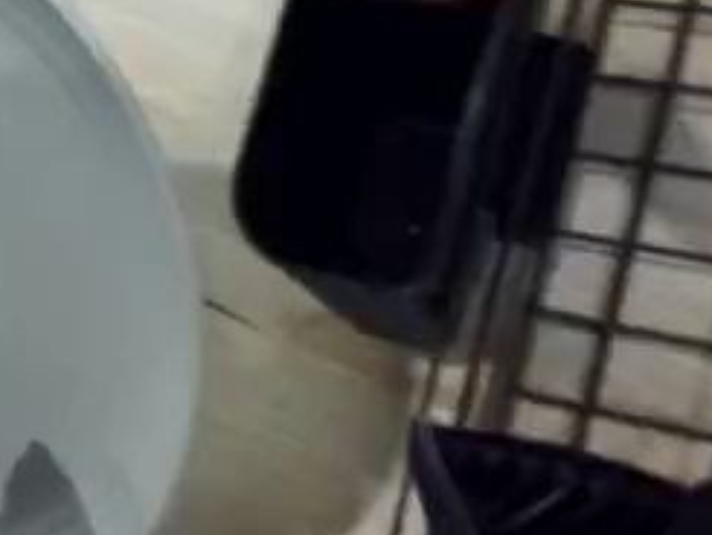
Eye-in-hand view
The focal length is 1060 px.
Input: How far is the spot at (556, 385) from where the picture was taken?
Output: 0.370m
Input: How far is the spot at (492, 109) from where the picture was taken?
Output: 0.284m
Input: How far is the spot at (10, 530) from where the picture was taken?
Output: 0.217m
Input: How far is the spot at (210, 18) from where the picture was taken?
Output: 0.421m
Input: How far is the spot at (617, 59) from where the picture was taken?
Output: 0.398m
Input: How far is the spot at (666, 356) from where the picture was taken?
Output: 0.371m
